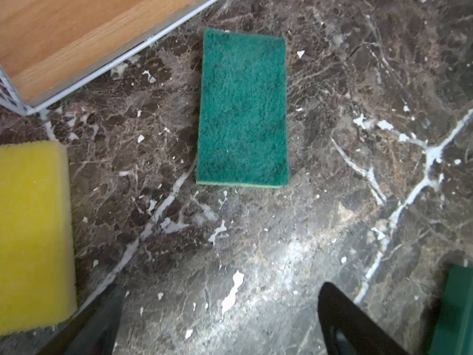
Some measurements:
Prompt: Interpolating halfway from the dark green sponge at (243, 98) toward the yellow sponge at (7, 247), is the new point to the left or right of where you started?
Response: left

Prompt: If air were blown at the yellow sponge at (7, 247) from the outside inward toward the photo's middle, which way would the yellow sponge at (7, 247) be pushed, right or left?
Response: right

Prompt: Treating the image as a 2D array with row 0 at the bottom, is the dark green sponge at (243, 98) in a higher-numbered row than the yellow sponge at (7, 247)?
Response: yes

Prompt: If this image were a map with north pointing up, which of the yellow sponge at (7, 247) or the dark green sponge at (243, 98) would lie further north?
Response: the dark green sponge

